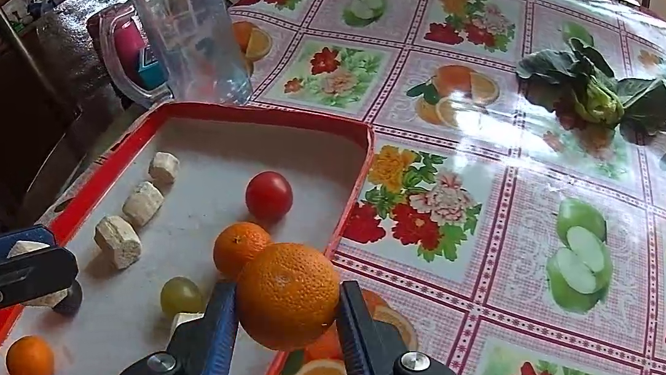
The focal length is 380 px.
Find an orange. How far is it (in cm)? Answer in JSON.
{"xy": [289, 296], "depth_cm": 10.8}
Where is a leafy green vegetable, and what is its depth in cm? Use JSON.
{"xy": [601, 96], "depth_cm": 22.3}
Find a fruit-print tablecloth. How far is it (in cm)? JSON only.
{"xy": [521, 262], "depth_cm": 19.3}
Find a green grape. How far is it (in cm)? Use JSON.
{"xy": [181, 296], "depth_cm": 20.4}
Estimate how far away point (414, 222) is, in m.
0.231
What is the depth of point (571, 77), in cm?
25.5
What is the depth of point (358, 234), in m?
0.235
